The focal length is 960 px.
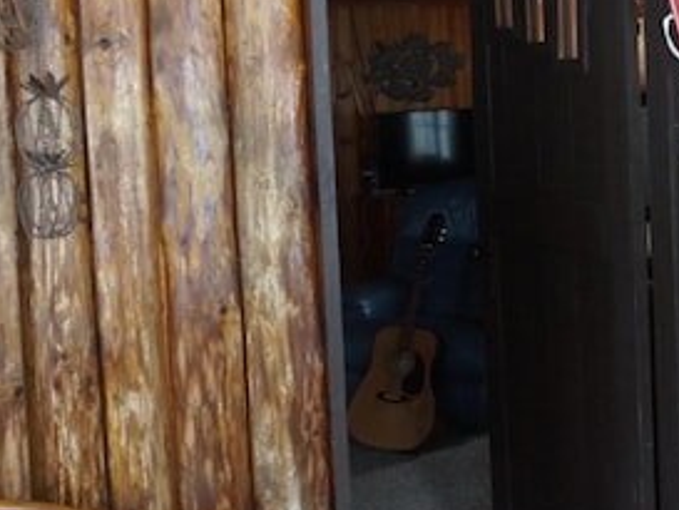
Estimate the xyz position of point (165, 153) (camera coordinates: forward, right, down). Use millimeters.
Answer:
(1790, -313, -189)

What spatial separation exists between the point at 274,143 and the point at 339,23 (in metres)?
5.31

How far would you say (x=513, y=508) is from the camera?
2.98 metres

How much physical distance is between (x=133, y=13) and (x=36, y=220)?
400 mm

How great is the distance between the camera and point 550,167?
2.56 m

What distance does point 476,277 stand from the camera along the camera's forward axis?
14.6 ft

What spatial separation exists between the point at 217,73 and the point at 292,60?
14 cm

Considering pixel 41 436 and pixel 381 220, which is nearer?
pixel 41 436

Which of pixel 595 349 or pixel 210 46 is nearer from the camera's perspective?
pixel 210 46

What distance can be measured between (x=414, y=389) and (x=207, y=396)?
247 cm

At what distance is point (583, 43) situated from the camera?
2333mm

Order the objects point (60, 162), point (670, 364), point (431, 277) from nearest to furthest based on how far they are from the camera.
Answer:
1. point (60, 162)
2. point (670, 364)
3. point (431, 277)

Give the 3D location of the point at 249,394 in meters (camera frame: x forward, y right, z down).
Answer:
(1.90, -0.16, 0.26)

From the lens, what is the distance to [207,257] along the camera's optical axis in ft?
6.02

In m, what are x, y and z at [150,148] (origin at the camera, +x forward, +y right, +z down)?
(1.79, -0.34, -0.20)

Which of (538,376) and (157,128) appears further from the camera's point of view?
(538,376)

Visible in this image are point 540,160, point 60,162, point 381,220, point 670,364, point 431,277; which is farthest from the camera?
point 381,220

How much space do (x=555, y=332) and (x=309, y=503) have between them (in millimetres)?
976

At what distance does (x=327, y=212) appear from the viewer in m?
1.86

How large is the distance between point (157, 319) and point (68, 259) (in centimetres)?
19

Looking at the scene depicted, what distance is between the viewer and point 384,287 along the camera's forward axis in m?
4.51

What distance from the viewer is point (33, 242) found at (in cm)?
175

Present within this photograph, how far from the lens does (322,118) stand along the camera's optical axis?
184 cm
